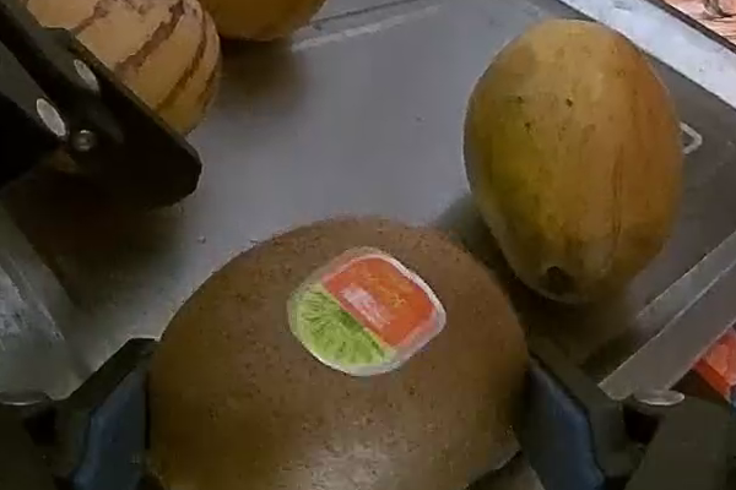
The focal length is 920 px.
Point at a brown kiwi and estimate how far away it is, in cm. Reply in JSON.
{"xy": [333, 397], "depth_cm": 11.1}
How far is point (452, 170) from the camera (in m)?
0.25
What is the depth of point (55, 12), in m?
0.19
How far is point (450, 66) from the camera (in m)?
0.29
